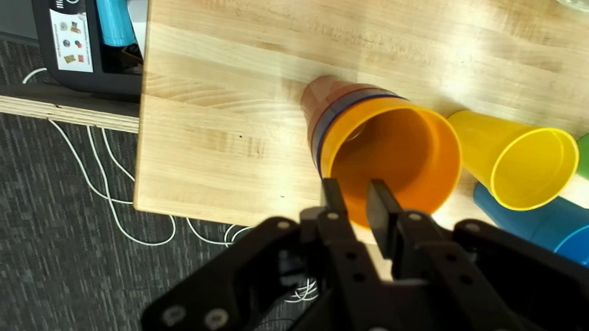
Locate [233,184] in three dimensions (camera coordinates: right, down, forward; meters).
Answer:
(-0.080, 0.025, 0.442)

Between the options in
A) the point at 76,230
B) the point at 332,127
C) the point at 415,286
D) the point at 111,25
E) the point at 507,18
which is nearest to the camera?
the point at 415,286

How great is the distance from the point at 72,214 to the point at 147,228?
0.32 metres

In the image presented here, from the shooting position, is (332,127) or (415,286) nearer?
(415,286)

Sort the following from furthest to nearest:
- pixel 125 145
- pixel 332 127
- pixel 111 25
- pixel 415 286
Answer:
pixel 125 145 → pixel 111 25 → pixel 332 127 → pixel 415 286

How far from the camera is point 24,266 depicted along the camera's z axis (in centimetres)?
158.3

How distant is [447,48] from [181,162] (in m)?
0.35

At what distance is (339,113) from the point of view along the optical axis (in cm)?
22.8

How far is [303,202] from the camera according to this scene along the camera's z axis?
0.46 m

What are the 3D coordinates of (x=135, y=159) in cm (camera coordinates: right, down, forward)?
(-67.9, -2.4, 143.5)

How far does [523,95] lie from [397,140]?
0.26m

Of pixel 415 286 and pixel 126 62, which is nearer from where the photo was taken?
pixel 415 286

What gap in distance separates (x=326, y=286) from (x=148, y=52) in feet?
1.17

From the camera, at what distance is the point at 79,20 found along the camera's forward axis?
76.1 centimetres

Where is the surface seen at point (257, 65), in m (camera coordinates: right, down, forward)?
(-0.043, -0.115, 0.388)

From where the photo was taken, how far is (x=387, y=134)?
310 millimetres

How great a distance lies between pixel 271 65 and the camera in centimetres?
38.9

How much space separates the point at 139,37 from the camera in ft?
2.62

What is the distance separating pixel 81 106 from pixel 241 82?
0.55m

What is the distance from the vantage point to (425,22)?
1.269 ft

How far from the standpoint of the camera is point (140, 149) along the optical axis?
413mm

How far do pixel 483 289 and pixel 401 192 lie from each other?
0.553 ft

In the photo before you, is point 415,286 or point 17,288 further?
point 17,288
